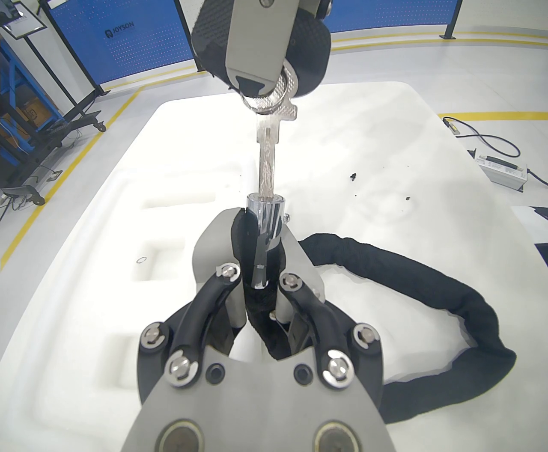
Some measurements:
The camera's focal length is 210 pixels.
> What's the range from the camera to the flat silver key at pixel (269, 158), in centimetres? Just the number.
10.3
> Give me the depth of the spot at (142, 108). In centimetres, please. Just the number.
216.0
> Please report the distance between the lens and the spot at (231, 115). In centimetres, please. Just the number.
43.5
